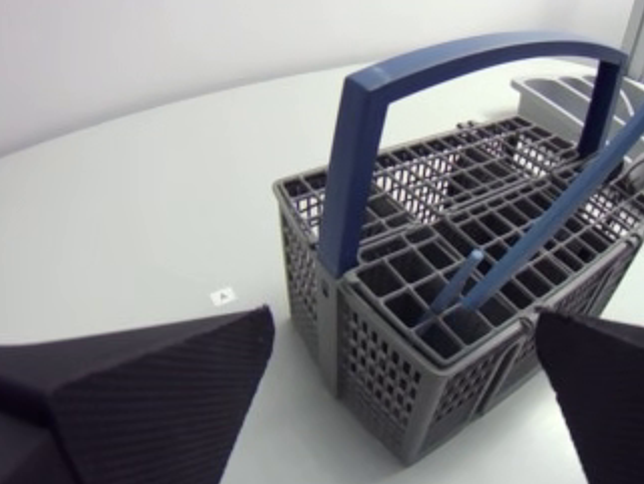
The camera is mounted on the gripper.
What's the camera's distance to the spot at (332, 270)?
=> Roughly 7.9 in from the viewpoint.
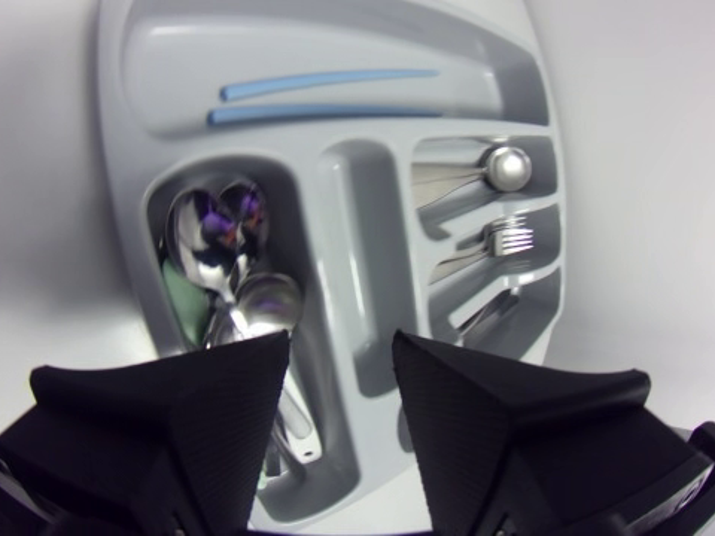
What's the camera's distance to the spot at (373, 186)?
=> Roughly 6.3 in from the viewpoint.
